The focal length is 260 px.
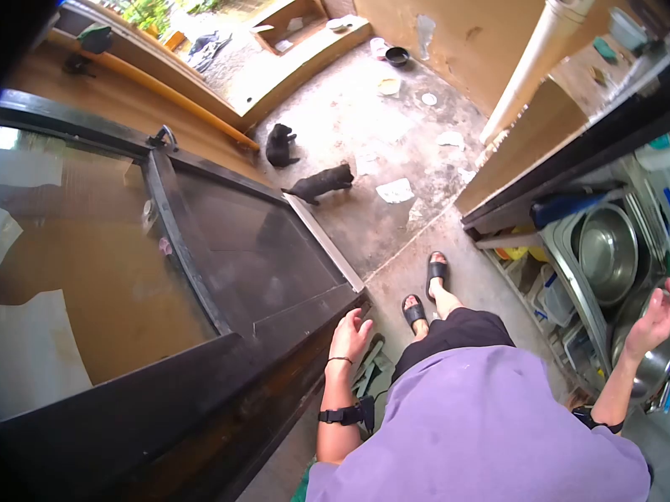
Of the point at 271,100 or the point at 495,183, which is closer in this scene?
the point at 495,183

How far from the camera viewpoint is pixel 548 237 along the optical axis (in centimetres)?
50.6

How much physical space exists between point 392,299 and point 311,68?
1588 millimetres

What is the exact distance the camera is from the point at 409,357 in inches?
24.30

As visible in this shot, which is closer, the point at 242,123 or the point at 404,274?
the point at 404,274

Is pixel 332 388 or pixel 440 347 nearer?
pixel 332 388

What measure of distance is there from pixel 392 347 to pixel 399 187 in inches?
35.30

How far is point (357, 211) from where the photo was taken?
57.20 inches

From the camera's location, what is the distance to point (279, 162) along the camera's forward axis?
158.5cm

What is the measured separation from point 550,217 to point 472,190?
1.415ft

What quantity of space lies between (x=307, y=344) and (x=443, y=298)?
68.1 cm

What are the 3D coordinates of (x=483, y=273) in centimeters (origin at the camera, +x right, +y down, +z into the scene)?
(78.1, 11.0, 120.0)

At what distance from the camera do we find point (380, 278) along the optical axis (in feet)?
4.505

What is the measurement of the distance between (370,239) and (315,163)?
590 mm

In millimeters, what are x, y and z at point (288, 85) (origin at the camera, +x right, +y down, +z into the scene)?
(-337, -1125, 1474)

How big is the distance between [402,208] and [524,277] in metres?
0.787

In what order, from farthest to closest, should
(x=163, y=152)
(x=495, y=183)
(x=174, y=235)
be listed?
1. (x=495, y=183)
2. (x=163, y=152)
3. (x=174, y=235)

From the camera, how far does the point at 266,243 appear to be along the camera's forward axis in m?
1.403

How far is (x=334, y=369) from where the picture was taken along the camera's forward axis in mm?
470

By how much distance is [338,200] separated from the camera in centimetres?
148.2

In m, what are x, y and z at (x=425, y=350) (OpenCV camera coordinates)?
(0.223, 0.248, 0.578)

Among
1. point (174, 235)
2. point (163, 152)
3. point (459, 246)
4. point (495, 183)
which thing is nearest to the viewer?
point (174, 235)

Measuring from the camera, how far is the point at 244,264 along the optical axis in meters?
1.417
